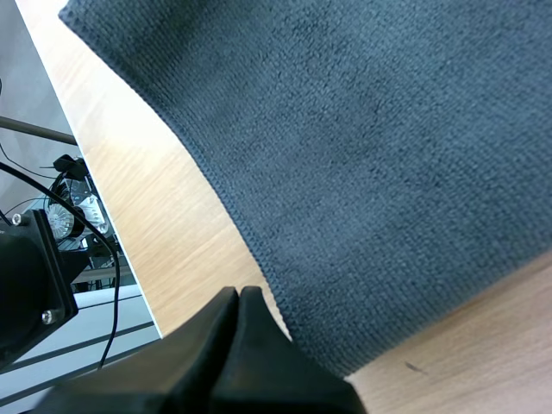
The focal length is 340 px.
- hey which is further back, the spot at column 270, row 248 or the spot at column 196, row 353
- The spot at column 270, row 248
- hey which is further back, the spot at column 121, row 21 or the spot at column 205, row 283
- The spot at column 205, row 283
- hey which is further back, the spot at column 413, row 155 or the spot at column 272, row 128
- The spot at column 272, row 128
